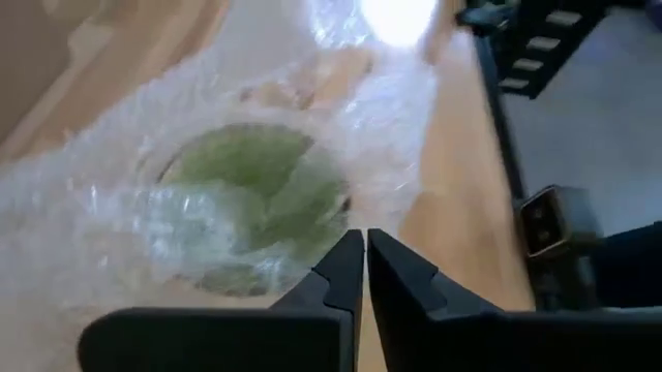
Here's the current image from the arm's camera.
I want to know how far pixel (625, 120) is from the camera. The depth is 167.4 centimeters.
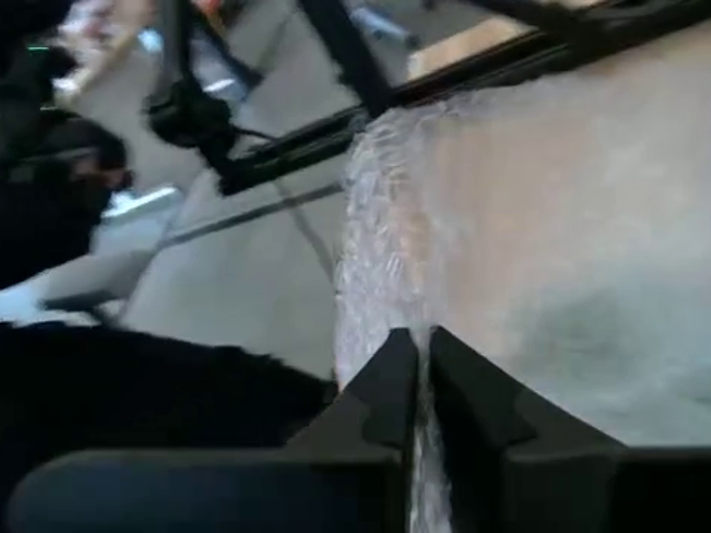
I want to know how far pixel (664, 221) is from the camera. The depth is 30.4 centimeters.
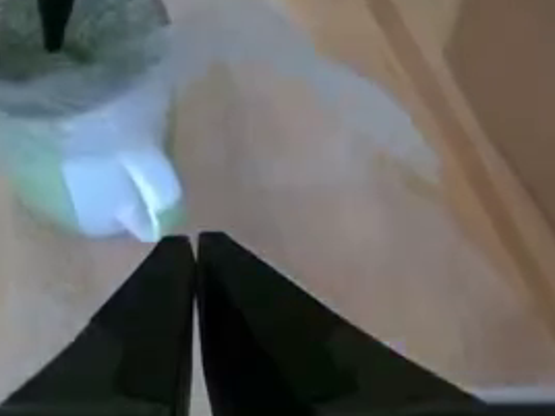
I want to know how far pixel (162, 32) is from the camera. The depth is 24.7 centimeters.
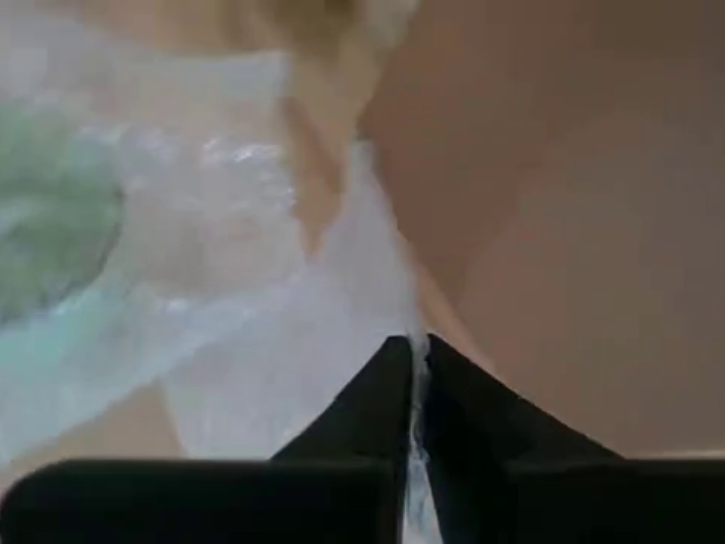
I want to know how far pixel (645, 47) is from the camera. The depth is 17.2 centimeters.
